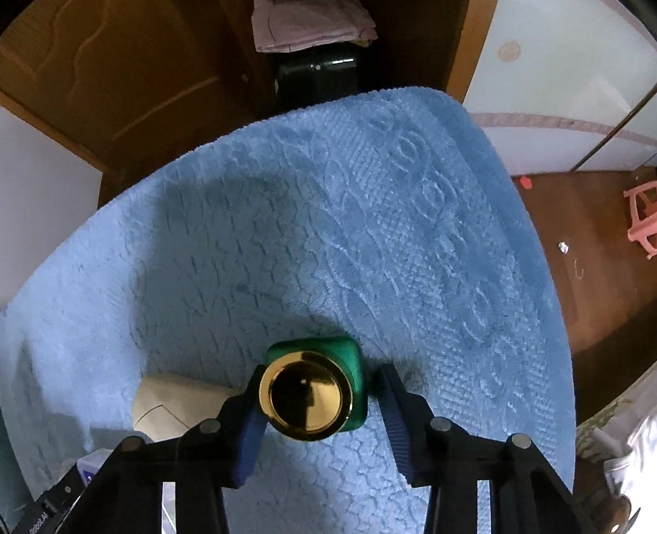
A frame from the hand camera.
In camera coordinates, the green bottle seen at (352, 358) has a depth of 10.1 cm.
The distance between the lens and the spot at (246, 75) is 84.1 cm.
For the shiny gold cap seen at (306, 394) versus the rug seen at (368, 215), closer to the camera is the shiny gold cap.
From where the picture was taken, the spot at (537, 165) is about 72.8 cm away.
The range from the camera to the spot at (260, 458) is 11.1 cm.
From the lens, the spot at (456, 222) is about 12.4 cm away.
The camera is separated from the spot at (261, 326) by 12.5 cm.
